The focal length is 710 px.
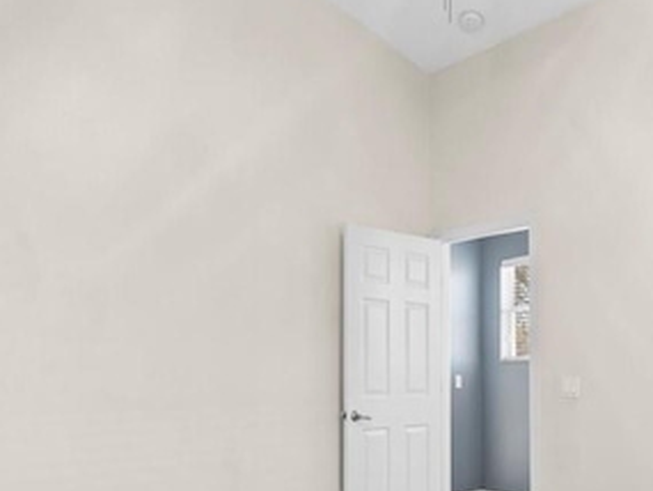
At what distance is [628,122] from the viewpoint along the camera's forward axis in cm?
365

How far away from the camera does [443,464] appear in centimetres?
446

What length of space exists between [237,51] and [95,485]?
2338 mm

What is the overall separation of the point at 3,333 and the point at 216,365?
0.98 m

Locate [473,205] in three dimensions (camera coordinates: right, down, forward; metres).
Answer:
(0.94, -0.25, 4.53)

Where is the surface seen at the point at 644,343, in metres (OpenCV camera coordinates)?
(1.62, 0.49, 3.40)

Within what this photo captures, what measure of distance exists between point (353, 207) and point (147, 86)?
1.32 meters

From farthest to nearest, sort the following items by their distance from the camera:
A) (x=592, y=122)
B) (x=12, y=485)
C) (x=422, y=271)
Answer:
(x=422, y=271) > (x=592, y=122) > (x=12, y=485)

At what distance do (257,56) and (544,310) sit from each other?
2.12 meters

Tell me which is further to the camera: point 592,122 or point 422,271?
point 422,271

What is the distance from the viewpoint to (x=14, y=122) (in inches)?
136

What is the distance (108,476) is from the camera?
343cm

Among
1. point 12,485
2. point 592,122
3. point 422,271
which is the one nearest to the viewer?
point 12,485

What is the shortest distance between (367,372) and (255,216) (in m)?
1.11

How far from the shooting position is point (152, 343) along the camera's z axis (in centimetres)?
364

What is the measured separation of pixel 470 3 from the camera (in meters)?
4.23

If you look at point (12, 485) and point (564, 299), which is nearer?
point (12, 485)

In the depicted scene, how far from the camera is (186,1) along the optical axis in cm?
403

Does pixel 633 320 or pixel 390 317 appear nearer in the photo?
pixel 633 320

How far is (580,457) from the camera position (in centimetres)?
362

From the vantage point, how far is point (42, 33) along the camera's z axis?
141 inches

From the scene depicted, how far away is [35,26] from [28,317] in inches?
49.9

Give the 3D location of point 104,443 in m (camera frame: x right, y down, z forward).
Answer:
(-1.01, 0.94, 3.44)
